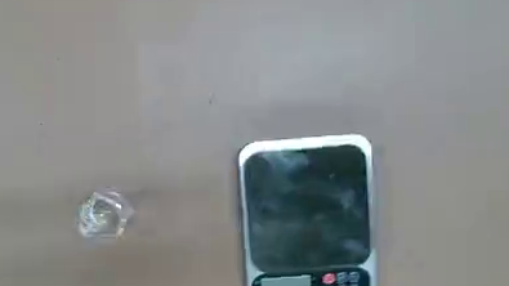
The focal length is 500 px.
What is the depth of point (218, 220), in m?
0.591
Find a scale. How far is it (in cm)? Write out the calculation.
Location: (307, 222)
Opposite edges: (242, 228), (371, 221)
Span in pixels = √((371 - 242)² + (228 - 221)²) = 129 px
Actual span ≈ 14.6 cm
Distance from the camera = focal length × actual span / span in pixels = 500 × 14.6 / 129 = 56.6 cm
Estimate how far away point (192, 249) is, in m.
0.595
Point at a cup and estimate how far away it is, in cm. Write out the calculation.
Location: (103, 214)
Opposite edges: (79, 214), (133, 214)
Span in pixels = 133 - 79 = 54 px
Actual span ≈ 6.4 cm
Distance from the camera = focal length × actual span / span in pixels = 500 × 6.4 / 54 = 59.3 cm
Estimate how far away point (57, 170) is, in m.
0.585
